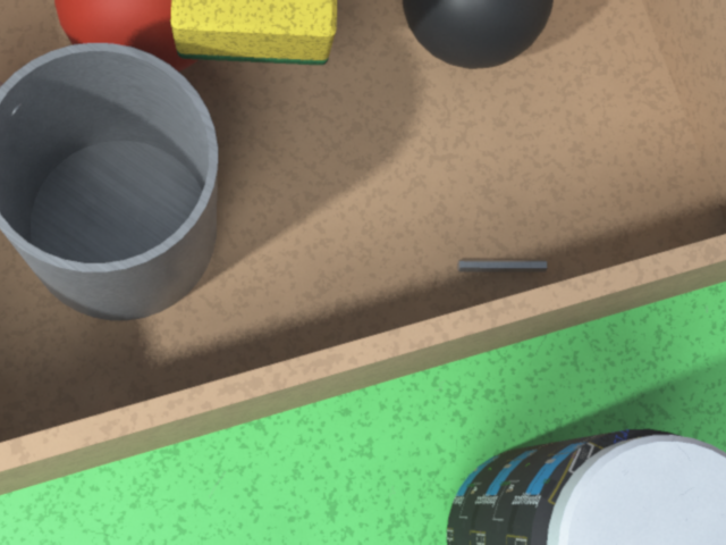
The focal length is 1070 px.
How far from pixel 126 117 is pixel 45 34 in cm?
7.3

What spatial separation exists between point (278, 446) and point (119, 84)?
0.165 m

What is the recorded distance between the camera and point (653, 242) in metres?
0.497

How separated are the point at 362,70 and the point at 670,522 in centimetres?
25.7

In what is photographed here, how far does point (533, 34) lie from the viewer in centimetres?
46.3

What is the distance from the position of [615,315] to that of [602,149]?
0.077 metres

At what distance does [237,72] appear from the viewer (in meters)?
0.487

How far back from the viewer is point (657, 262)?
36.9 cm

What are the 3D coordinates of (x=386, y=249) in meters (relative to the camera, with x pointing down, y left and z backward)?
(-0.010, -0.010, -0.479)

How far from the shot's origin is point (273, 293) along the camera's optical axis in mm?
468

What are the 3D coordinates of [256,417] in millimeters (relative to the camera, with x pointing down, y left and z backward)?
(60, 44, -442)

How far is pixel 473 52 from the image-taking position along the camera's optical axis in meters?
0.460

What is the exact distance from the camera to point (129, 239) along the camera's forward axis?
18.12 inches

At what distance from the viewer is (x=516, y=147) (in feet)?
1.633

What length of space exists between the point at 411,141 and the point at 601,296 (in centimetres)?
15.3

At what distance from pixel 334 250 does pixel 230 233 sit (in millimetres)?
46

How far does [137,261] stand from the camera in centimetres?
36.2

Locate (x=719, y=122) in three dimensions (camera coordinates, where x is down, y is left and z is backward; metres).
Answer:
(-0.067, -0.159, -0.486)
